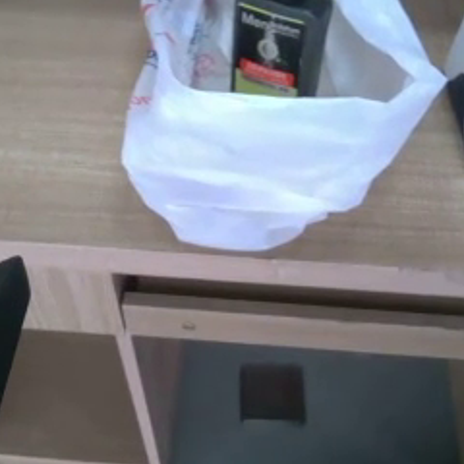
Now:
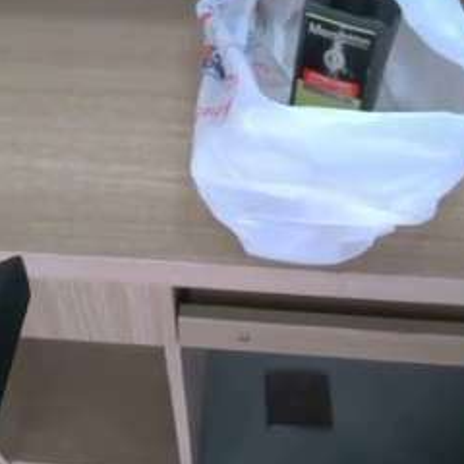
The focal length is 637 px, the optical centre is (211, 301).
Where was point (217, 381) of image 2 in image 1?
[190, 374]
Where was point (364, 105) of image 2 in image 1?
[300, 94]
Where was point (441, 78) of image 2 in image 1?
[377, 68]
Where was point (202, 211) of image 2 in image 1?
[135, 198]
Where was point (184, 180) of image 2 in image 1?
[120, 168]
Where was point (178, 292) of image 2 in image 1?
[122, 280]
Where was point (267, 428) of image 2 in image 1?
[241, 422]
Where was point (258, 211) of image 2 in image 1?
[187, 198]
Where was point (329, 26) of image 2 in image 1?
[261, 16]
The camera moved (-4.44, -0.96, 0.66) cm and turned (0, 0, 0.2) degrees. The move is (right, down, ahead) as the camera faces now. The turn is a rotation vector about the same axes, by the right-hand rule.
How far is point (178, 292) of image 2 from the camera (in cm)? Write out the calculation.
Same point in image 1: (122, 280)
Lens distortion: small
Without the rotation = (122, 280) rotated by (0, 0, -0.2) degrees = (122, 280)
Parallax in x = 122 - 178 = -56 px
Pixels from centre = 122 - 211 = -89 px
Depth = (focal length * move right - pixels from centre * move ahead) / parallax = (637 * (-4.44) - (-89) * 0.66) / (-56) = (-2828.28 - (-58.74)) / (-56) = -2769.54 / (-56) = 49.5 cm
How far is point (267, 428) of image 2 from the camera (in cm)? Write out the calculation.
Same point in image 1: (241, 422)
Lens distortion: small
Without the rotation = (241, 422) rotated by (0, 0, -0.2) degrees = (241, 422)
Parallax in x = 241 - 267 = -26 px
Pixels from centre = 241 - 211 = 30 px
Depth = (focal length * move right - pixels from centre * move ahead) / parallax = (637 * (-4.44) - 30 * 0.66) / (-26) = (-2828.28 - 19.8) / (-26) = -2848.08 / (-26) = 109.5 cm
